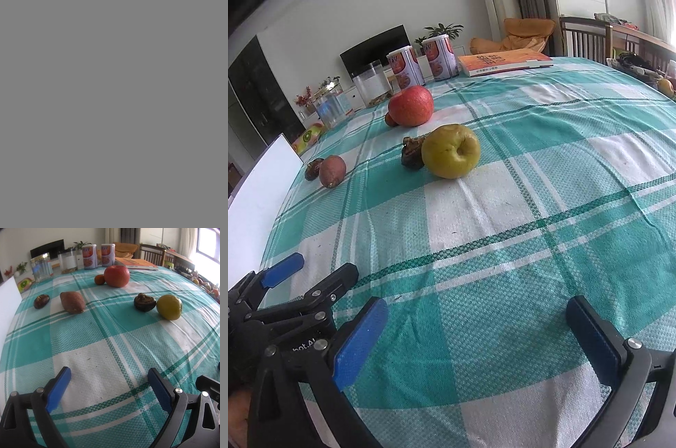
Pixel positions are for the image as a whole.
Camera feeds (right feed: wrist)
In this image, the depth of the yellow apple at column 452, row 151 is roughly 0.160 meters.
A straight line from the yellow apple at column 452, row 151 to pixel column 549, row 67 would be 0.417 meters long.
The distance from the camera to pixel column 581, row 306 comes out to 0.083 meters.
In this photo, of pixel column 463, row 236 and pixel column 549, row 67, the one closer to the camera is pixel column 463, row 236.
The distance from the camera to pixel column 482, row 236 is 0.145 meters.
Pixel column 367, row 86 is at a depth of 0.425 meters.
Measured from the camera, the closer of pixel column 608, row 302 and pixel column 424, row 314 is pixel column 608, row 302.
